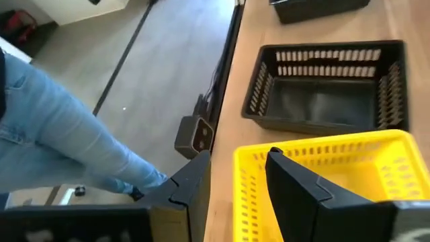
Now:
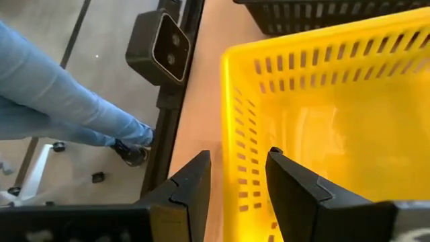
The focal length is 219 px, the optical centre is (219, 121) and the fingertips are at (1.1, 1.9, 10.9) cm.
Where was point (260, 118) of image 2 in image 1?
[258, 187]
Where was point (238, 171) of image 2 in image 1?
[242, 223]
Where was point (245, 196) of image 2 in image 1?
[246, 240]
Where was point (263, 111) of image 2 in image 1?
[261, 184]
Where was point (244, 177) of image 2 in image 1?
[246, 228]
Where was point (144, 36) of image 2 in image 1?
[187, 133]
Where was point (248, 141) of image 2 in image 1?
[250, 203]
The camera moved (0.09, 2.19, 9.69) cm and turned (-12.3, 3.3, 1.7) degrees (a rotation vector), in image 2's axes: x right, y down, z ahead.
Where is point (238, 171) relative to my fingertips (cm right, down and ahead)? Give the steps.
Same point in image 1: (242, 223)
Lens distortion: small
Corrected for the turn = (242, 223) rotated by (12.3, -3.3, -1.7) degrees = (230, 169)
Shift in x = 230 - 238 = -8 px, too small to triangulate
Estimated depth: about 11.6 cm
Right of the camera = (x - centre x) * depth / focal length = (238 - 219) * 11.6 / 219 = 1.0 cm
Down from the camera = (y - centre y) * depth / focal length = (171 - 121) * 11.6 / 219 = 2.6 cm
Offset = (right, down, depth) - fingertips = (1.0, 2.6, 11.6) - (1.1, 1.9, 10.9) = (-0.1, 0.7, 0.7) cm
Would the fingertips close on that exact spot? yes
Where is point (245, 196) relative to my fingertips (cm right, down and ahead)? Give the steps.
Same point in image 1: (246, 240)
Lens distortion: small
Corrected for the turn = (246, 240) rotated by (12.3, -3.3, -1.7) degrees = (234, 184)
Shift in y = 184 - 196 = -12 px
Pixels from centre = 184 - 121 = 63 px
Depth = (focal length * move down - pixels from centre * move ahead) / shift = (219 * 2.19 - 63 * 9.69) / (-12) = (479.61 - 610.47) / (-12) = -130.86 / (-12) = 10.9 cm
Right of the camera = (x - centre x) * depth / focal length = (245 - 219) * 10.9 / 219 = 1.3 cm
Down from the camera = (y - centre y) * depth / focal length = (196 - 121) * 10.9 / 219 = 3.7 cm
Offset = (right, down, depth) - fingertips = (1.3, 3.7, 10.9) - (1.1, 1.9, 10.9) = (0.2, 1.8, 0.0) cm
Would the fingertips close on that exact spot? maybe
